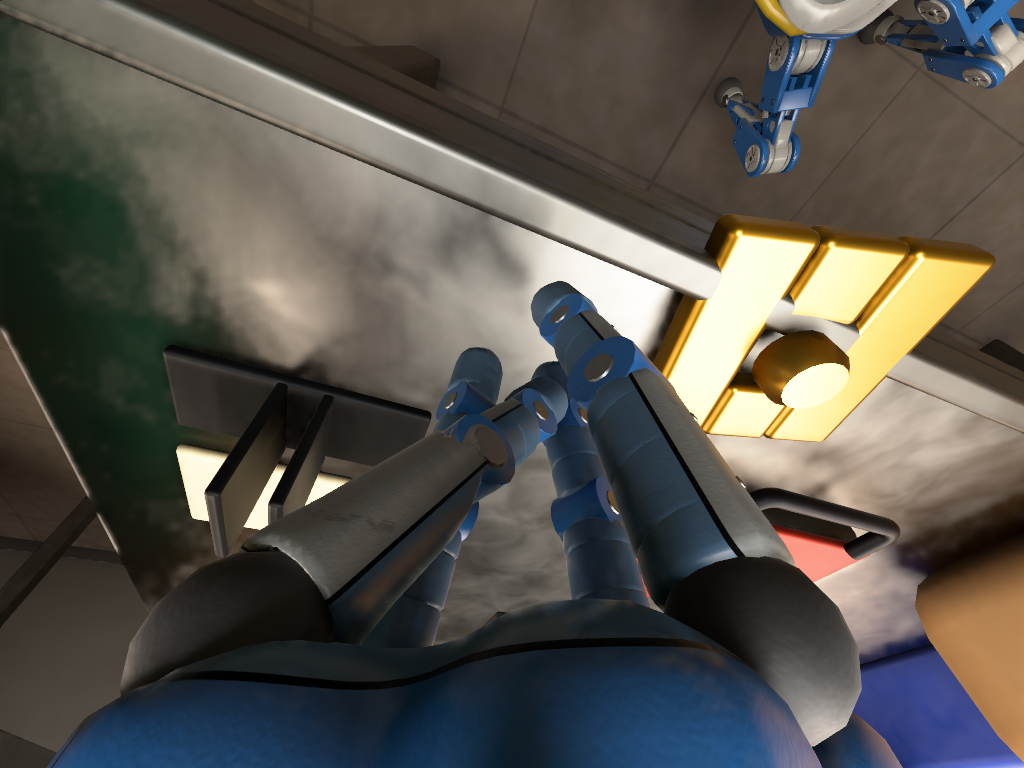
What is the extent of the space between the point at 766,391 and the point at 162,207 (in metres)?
0.278

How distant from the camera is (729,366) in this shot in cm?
19.7

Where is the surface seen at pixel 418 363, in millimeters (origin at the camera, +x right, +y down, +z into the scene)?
(-51, -11, 215)

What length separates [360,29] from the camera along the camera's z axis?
2.300 feet

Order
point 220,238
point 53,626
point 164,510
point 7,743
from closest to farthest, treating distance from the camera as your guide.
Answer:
point 220,238, point 164,510, point 7,743, point 53,626

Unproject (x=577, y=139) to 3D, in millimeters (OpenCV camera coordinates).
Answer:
(137, -511, 818)

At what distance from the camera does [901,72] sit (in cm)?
75.4

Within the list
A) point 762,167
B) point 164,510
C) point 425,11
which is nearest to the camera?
point 164,510

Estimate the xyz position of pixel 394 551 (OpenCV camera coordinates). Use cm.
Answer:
(-1.6, 2.3, 5.5)

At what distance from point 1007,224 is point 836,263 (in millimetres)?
1369

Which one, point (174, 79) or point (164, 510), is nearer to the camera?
point (174, 79)

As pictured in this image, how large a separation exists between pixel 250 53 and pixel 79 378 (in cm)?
21.4

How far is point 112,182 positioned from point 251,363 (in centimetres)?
9.1

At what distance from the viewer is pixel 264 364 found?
21.4cm

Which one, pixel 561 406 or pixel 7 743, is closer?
pixel 561 406

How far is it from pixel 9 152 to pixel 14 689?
8.486 ft

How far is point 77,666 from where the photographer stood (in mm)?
1637

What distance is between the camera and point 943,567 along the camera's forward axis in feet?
1.226

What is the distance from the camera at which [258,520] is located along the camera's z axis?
0.993 feet

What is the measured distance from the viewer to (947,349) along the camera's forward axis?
271 mm

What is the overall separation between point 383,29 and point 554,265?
82.1 cm

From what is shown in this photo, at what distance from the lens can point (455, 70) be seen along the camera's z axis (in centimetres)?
74.1

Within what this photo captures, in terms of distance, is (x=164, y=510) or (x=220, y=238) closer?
(x=220, y=238)
